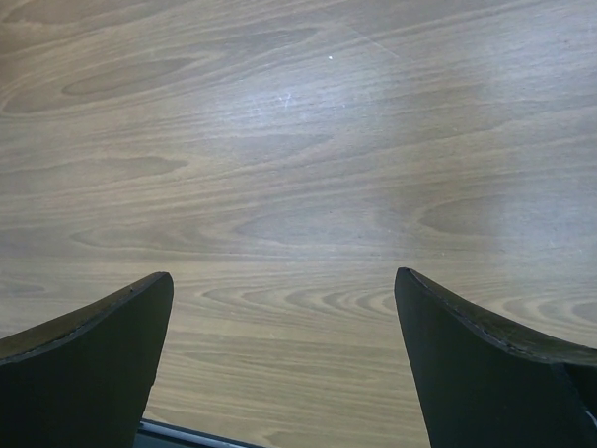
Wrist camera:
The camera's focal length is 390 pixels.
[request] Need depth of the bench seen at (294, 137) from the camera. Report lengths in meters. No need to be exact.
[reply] approximately 0.30 meters
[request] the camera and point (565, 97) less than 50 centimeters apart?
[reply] yes
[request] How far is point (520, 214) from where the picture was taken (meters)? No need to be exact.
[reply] approximately 0.26 meters
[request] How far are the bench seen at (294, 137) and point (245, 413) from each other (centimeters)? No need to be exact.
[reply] approximately 30 centimeters
